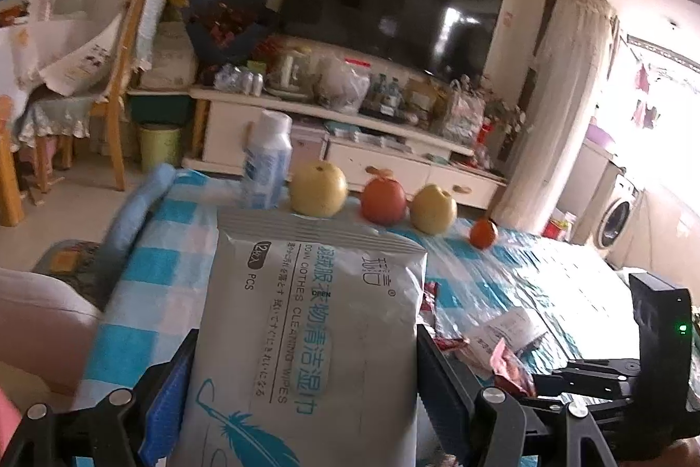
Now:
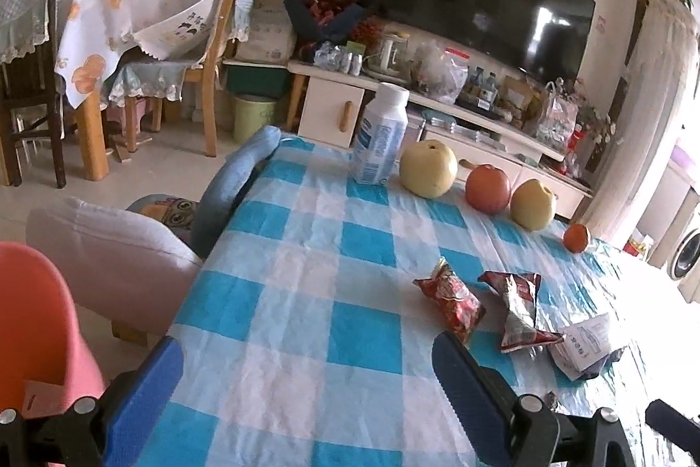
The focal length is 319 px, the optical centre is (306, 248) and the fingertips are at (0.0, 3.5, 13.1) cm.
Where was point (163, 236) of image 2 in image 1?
[65, 294]
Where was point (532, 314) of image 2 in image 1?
[432, 323]
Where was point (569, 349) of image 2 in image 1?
[476, 351]
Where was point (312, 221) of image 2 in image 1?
[200, 262]
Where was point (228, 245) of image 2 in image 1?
[123, 296]
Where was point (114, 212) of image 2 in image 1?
[21, 275]
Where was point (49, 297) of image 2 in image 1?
out of view
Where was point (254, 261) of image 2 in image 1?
[147, 310]
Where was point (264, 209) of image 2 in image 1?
[154, 255]
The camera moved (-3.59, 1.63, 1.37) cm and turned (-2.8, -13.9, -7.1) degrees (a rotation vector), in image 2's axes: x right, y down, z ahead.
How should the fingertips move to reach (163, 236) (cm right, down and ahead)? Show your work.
Match in image 1: (65, 294)
Lens distortion: too large to triangulate
Estimated depth ~ 25.7 cm
Right of the camera ~ -12.4 cm
Down from the camera ~ -1.1 cm
From the fingertips = (right, down, depth) - fingertips = (-12.4, -1.1, 25.7) - (0.0, 3.5, 13.1) = (-12.4, -4.6, 12.6) cm
Between the fingers? no
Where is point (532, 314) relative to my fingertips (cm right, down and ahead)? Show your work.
Match in image 1: (432, 323)
Lens distortion: too large to triangulate
Estimated depth ~ 25.1 cm
Right of the camera ~ 22.2 cm
Down from the camera ~ 6.5 cm
From the fingertips = (right, down, depth) - fingertips = (22.2, 6.5, 25.1) - (0.0, 3.5, 13.1) = (22.2, 3.0, 12.0) cm
Between the fingers? no
